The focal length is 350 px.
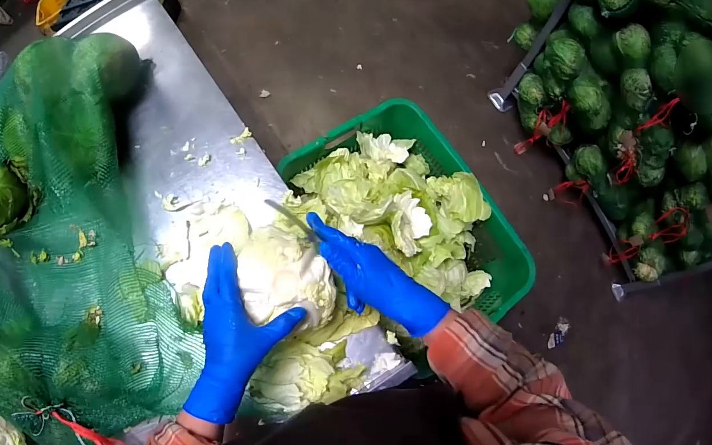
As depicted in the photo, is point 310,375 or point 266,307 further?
point 310,375

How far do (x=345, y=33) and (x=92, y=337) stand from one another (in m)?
1.68

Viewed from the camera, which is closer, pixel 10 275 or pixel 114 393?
pixel 114 393

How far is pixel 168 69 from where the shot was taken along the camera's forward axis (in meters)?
0.60

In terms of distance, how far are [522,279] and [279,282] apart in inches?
25.58

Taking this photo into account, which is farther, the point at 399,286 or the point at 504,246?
the point at 504,246

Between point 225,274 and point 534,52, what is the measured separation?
1451 mm

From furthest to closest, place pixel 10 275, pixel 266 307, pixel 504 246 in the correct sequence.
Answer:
pixel 504 246
pixel 10 275
pixel 266 307

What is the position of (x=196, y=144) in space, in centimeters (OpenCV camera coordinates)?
(-27.5, -13.7, 55.7)

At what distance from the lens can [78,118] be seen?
423mm

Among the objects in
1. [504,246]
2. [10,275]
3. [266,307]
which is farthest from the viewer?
[504,246]

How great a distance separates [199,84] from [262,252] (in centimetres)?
41.5

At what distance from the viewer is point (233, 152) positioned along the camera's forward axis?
0.56 metres

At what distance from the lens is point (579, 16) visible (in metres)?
0.83

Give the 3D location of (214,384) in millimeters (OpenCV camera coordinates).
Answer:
(-140, 170, 316)

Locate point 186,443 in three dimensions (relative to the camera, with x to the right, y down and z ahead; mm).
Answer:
(-156, 222, 267)

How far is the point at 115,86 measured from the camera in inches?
19.30

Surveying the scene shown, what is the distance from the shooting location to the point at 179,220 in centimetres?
51.9

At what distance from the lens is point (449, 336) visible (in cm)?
35.1

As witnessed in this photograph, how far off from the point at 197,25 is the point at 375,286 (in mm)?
1870

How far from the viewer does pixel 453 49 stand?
1663 millimetres

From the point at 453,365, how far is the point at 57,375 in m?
0.51

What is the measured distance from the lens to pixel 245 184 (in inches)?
21.38
